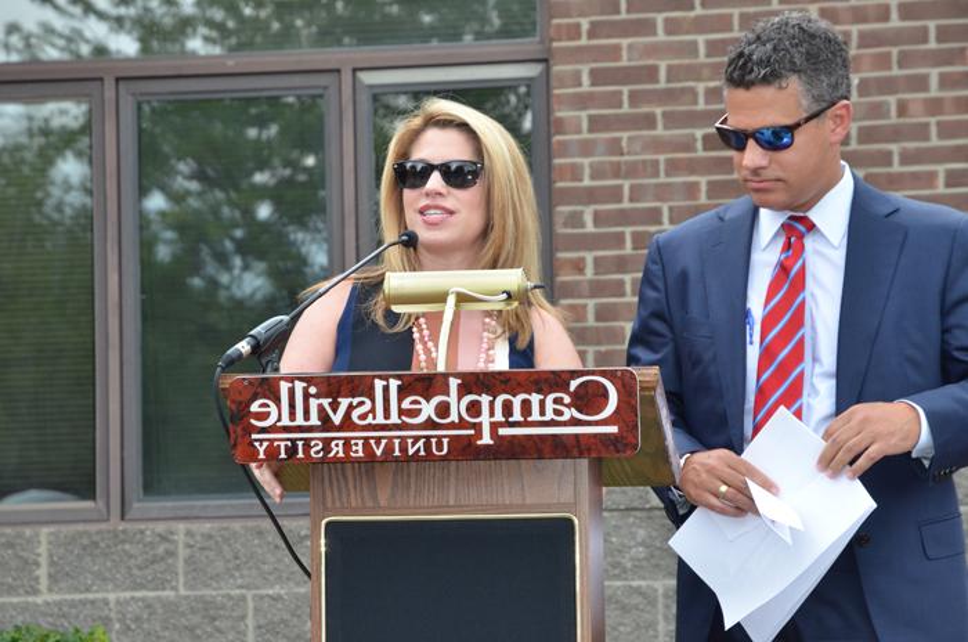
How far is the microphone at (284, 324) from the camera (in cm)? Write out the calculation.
Edges: (216, 375), (415, 233)
True span parallel to the image plane ~ 44.7 cm
Span in the image = sqrt((415 - 216)**2 + (375 - 233)**2) = 244 px
Focal length ~ 2430 px
Depth = focal length * true span / span in the image = 2430 * 44.7 / 244 = 445.2 cm
